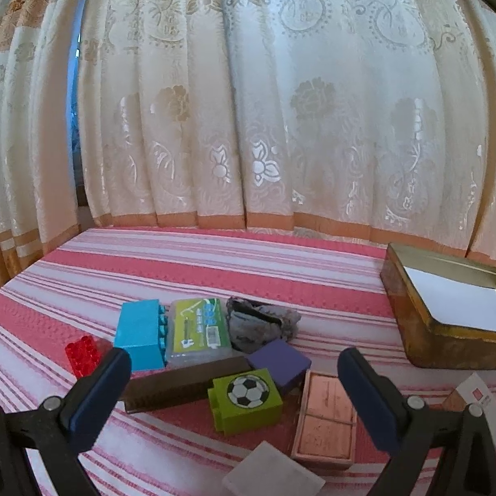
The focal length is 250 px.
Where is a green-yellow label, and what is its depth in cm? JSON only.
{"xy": [200, 328], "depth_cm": 20.7}
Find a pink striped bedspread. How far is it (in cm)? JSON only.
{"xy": [159, 466], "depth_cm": 12.3}
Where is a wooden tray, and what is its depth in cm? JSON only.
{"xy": [431, 342], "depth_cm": 16.5}
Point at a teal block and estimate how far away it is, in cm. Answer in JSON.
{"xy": [142, 330], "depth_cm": 19.6}
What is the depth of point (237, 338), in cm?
21.0
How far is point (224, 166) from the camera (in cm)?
41.8
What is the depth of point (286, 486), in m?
0.098
